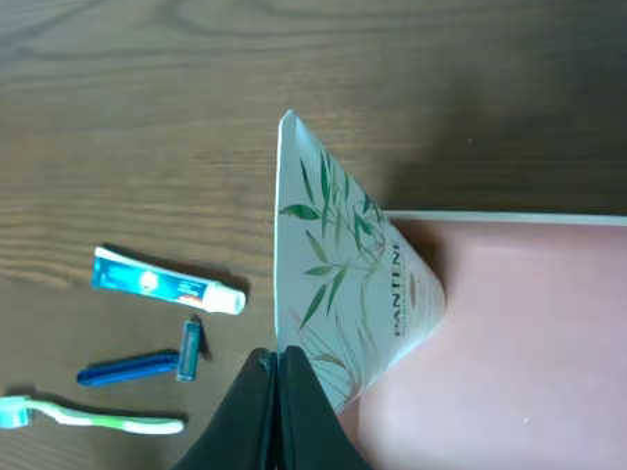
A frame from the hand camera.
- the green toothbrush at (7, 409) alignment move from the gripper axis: left 0.225 meters, down 0.230 meters
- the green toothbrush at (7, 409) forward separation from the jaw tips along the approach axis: 0.202 meters
